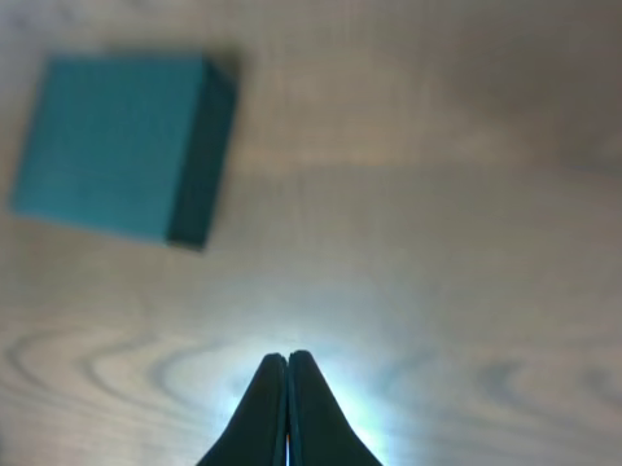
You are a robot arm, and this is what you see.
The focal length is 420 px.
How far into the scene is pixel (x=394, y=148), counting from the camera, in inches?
Pixel (x=394, y=148) sits about 16.4 in away.
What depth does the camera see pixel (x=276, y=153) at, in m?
It's about 0.446 m away.
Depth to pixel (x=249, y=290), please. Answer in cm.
43.2 cm or so.
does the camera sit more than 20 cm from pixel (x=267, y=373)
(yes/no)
No
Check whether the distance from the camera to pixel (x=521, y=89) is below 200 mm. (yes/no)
No
